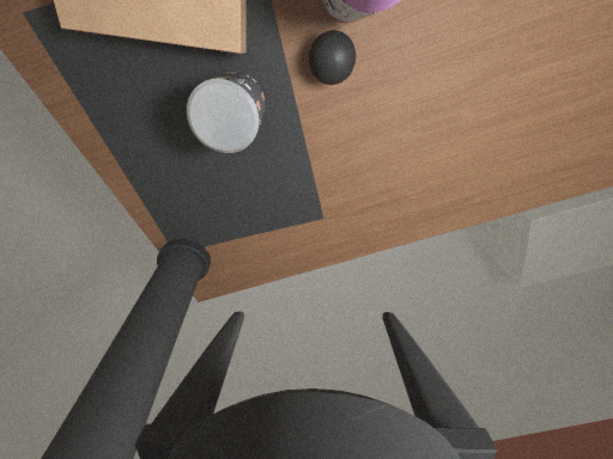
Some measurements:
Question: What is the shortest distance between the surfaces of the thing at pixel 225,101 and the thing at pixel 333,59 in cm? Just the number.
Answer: 6.8

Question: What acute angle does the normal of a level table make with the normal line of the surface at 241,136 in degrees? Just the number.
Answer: 1

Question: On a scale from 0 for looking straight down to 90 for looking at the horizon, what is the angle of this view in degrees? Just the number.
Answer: 33

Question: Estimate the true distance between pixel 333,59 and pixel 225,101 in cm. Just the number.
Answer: 13.1

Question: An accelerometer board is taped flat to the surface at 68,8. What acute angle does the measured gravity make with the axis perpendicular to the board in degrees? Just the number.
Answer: 0

